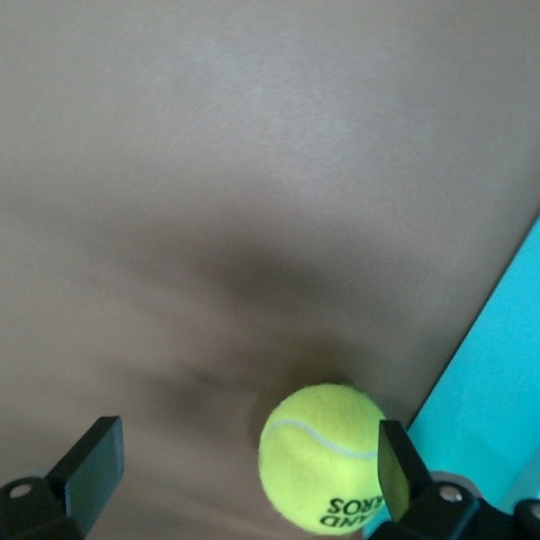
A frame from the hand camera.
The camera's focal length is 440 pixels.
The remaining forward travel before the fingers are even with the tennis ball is 0.02m.
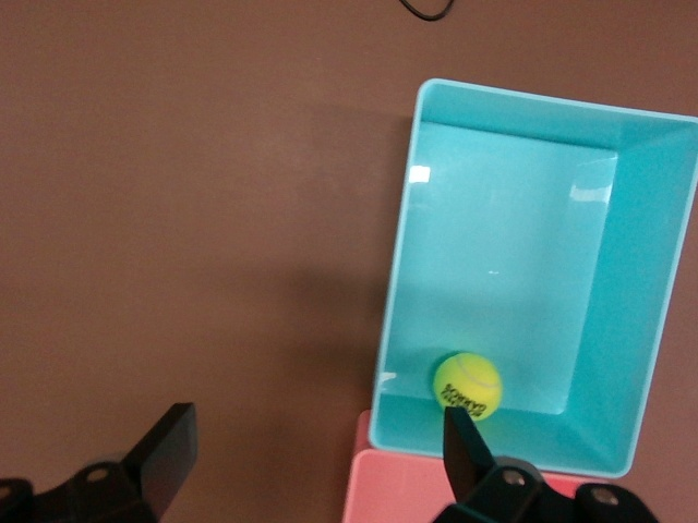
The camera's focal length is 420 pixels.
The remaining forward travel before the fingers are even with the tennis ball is 0.25m.
